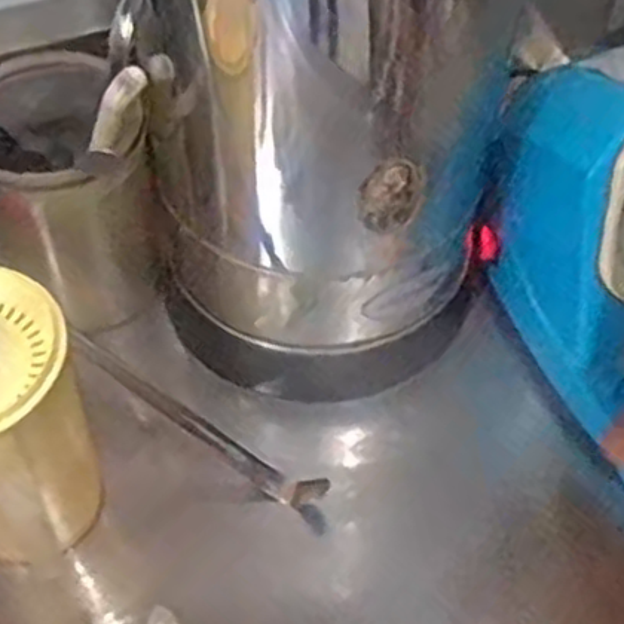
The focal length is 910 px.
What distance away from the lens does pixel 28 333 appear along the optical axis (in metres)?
0.484

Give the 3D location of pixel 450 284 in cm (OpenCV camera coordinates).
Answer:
(9.4, -1.8, 63.1)

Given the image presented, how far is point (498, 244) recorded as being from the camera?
2.192 ft

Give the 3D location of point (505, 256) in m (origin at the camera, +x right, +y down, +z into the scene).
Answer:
(0.135, -0.038, 0.652)

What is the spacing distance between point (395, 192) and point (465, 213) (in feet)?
0.433

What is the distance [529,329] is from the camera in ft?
2.115

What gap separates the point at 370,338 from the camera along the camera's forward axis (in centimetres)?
63.4

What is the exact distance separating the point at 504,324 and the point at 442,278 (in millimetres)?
94

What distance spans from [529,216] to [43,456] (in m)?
0.357

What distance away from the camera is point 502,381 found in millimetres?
669

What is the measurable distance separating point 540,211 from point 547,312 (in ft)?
0.224

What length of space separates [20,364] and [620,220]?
360mm

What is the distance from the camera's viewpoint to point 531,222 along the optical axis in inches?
24.98

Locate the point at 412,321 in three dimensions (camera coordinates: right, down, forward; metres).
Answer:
(0.067, 0.007, 0.622)

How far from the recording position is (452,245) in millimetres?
625

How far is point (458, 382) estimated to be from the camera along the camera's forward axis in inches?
26.47

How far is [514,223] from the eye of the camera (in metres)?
0.641
